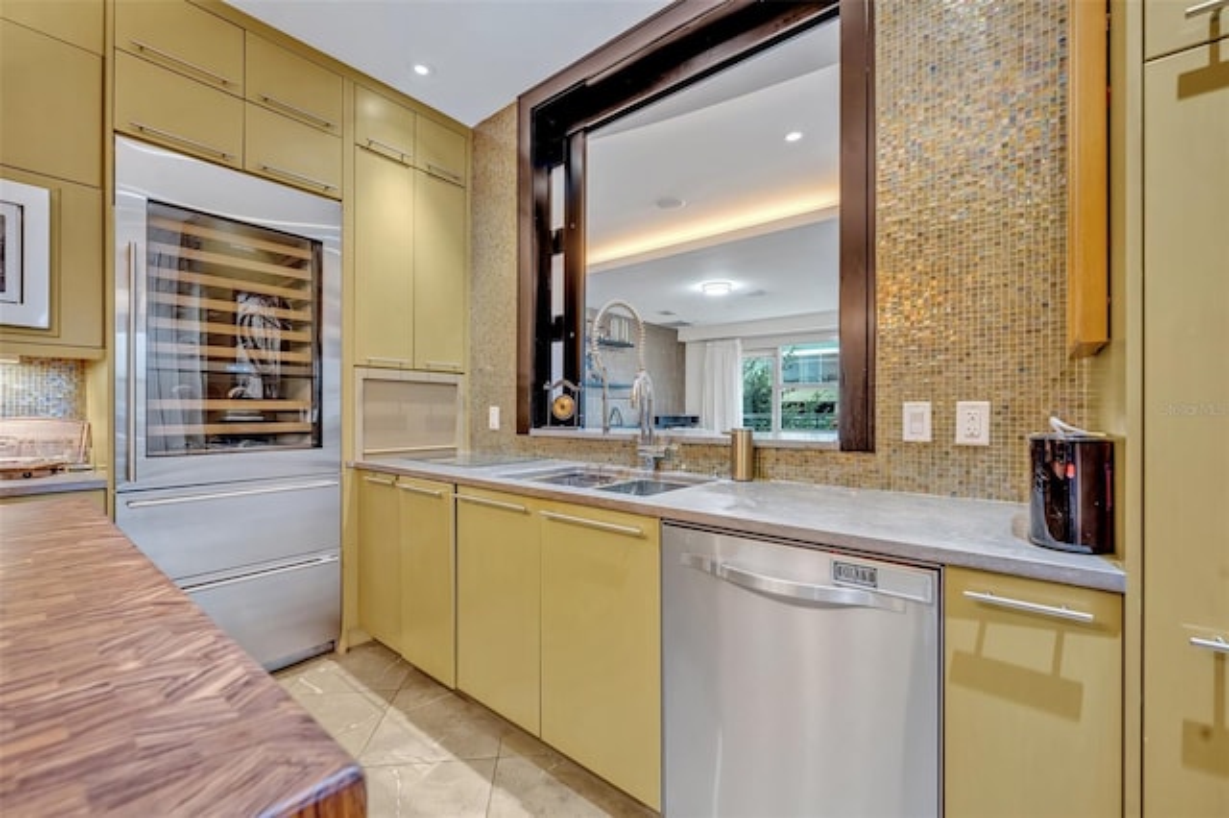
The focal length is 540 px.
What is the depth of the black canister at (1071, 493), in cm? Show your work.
Edges: (1071, 433), (1071, 552)
Physical size ~ 21.0 cm
Size in the image = 552 - 433 = 119 px
Depth = focal length * physical size / size in the image = 540 * 21.0 / 119 = 95.3 cm
